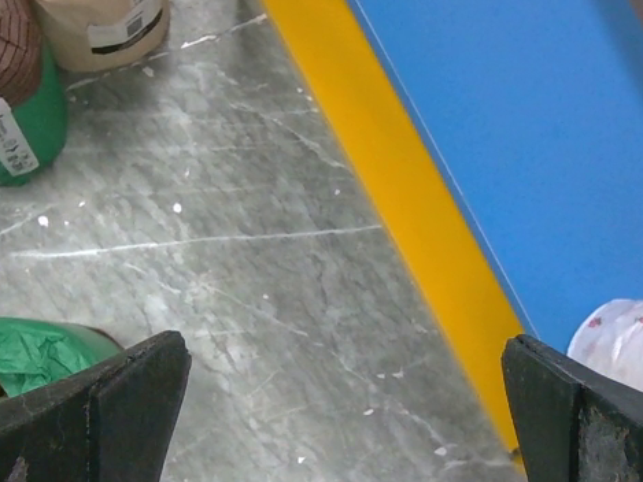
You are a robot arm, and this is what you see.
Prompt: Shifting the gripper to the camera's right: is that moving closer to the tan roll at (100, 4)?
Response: No

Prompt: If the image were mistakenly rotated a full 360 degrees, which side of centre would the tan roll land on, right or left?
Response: Left

